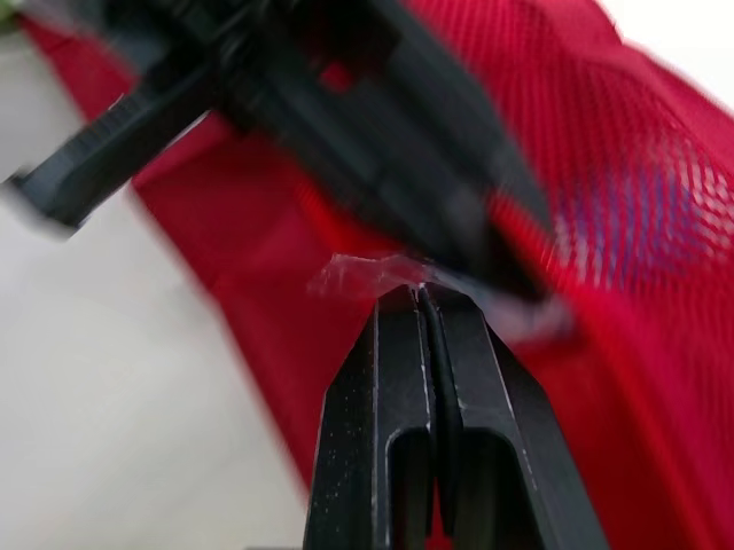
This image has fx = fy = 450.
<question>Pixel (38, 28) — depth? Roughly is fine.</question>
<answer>I'd say 0.17 m.</answer>
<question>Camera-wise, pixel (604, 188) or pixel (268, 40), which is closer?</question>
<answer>It looks like pixel (268, 40) is nearer.</answer>
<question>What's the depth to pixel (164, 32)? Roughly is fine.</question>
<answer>It's 0.08 m away.</answer>
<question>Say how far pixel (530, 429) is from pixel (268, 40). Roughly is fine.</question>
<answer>Looks like 0.08 m.</answer>
